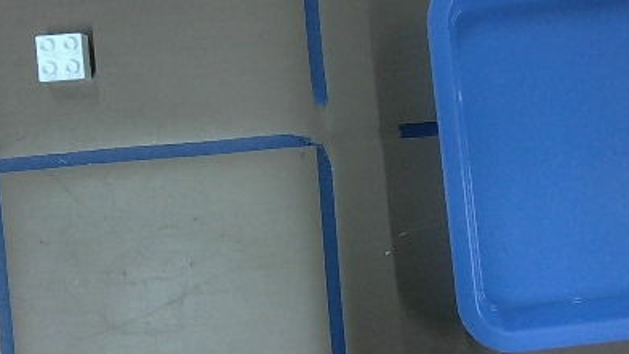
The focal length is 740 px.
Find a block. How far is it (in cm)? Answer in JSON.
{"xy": [64, 53], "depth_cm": 53.5}
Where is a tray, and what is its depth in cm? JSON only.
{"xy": [615, 85], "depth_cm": 53.2}
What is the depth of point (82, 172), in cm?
54.7
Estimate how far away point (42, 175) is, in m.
0.547
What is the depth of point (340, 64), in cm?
54.2
